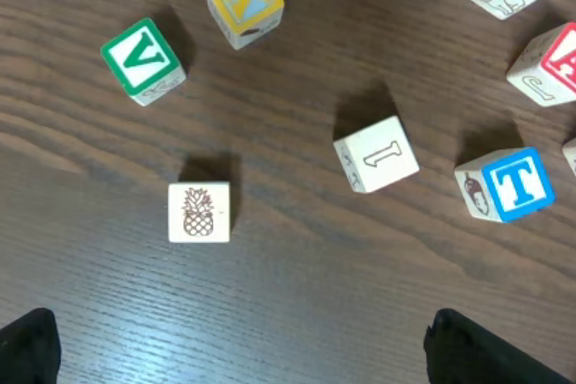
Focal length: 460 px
(1) Does nudging the green-lettered cube at 140,57 on its right side, as the camera sees it, move it closer or farther, relative to the yellow-topped cube at 246,4?
Solution: Farther.
(2) A tight bounding box around the yellow-topped cube at 246,4 must grow to also include the green-lettered cube at 140,57. Which side edge has to be pushed outward, the right or left one?
Solution: Left.
